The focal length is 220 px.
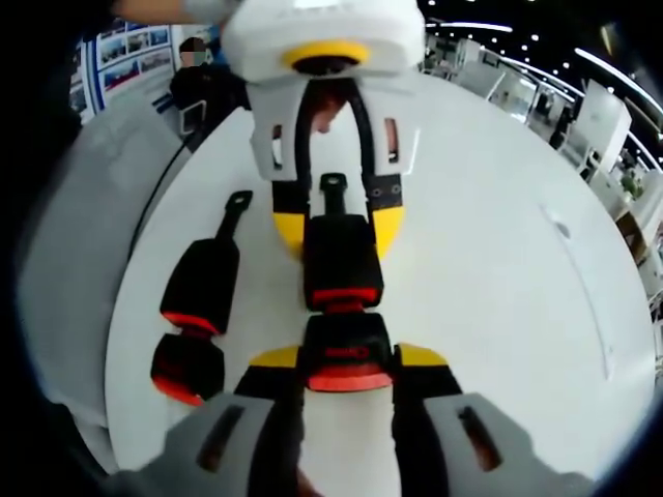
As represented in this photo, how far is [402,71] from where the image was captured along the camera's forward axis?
7.8 centimetres

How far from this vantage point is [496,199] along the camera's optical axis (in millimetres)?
234

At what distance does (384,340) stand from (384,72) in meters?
0.14

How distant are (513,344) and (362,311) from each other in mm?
137

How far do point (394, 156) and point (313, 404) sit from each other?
160 millimetres

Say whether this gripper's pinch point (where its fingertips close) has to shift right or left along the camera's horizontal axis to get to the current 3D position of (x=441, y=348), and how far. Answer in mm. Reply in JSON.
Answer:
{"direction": "right", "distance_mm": 68}

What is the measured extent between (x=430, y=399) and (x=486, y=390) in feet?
0.35

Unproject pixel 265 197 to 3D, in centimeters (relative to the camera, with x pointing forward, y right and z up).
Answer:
(22.2, -8.0, 5.8)

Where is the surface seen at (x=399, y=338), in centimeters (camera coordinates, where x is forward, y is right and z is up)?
(13.8, 4.1, -6.0)

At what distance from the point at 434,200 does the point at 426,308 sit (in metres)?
0.13

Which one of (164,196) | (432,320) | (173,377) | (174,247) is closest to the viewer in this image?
(173,377)

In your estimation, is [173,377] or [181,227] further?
[181,227]

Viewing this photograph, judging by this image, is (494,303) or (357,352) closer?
(357,352)

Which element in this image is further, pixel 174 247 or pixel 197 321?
pixel 174 247

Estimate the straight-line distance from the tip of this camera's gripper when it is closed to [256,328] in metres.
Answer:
0.07

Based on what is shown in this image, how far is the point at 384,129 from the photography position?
0.11 m

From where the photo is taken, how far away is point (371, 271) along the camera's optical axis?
0.14 m

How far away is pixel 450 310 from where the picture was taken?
5.86 inches

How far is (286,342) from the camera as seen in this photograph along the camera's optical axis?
5.32 inches

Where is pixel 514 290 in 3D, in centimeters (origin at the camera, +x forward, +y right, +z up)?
(15.6, 16.5, -3.8)

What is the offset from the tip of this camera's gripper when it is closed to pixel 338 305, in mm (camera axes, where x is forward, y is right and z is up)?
(7, -5, 28)

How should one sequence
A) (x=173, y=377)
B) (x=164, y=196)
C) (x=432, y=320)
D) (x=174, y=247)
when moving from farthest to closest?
1. (x=164, y=196)
2. (x=174, y=247)
3. (x=432, y=320)
4. (x=173, y=377)

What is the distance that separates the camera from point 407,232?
0.19 metres

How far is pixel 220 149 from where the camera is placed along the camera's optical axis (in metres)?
0.30

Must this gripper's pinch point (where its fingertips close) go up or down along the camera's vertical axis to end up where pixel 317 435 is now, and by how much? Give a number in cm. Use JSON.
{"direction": "down", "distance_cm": 5.2}

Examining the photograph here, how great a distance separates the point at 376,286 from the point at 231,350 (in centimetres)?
11.0

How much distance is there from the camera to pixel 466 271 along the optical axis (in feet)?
0.56
